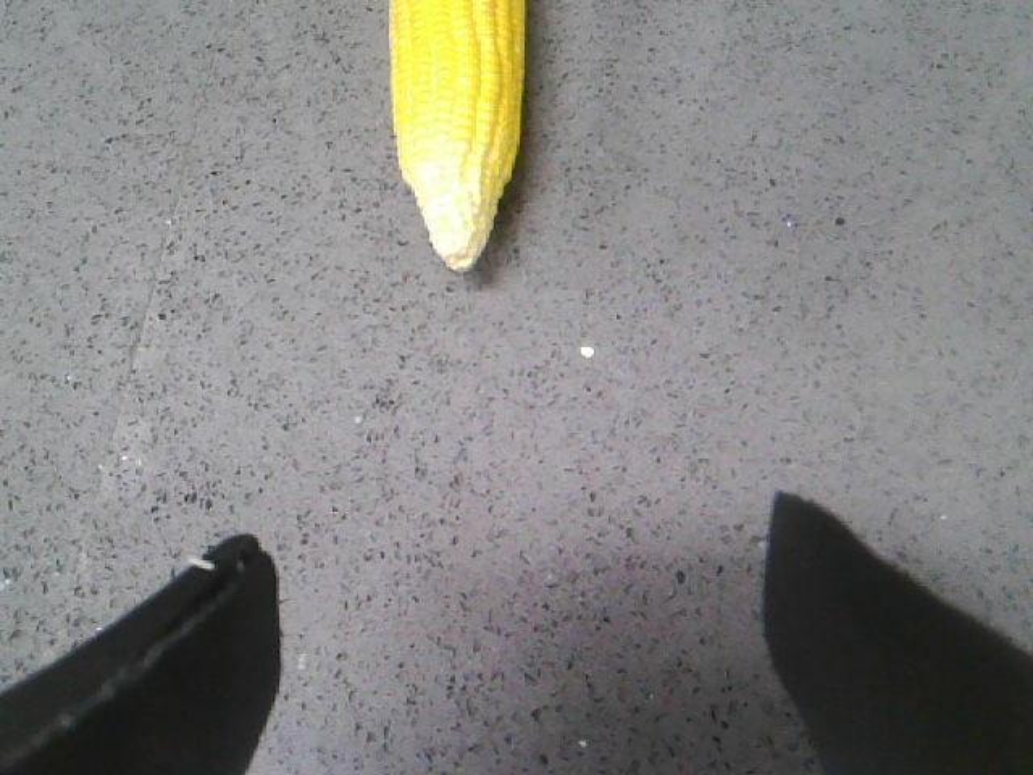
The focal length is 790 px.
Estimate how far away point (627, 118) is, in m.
0.304
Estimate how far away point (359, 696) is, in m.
0.218
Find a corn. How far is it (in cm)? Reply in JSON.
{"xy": [457, 49], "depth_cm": 26.3}
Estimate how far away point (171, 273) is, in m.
0.278
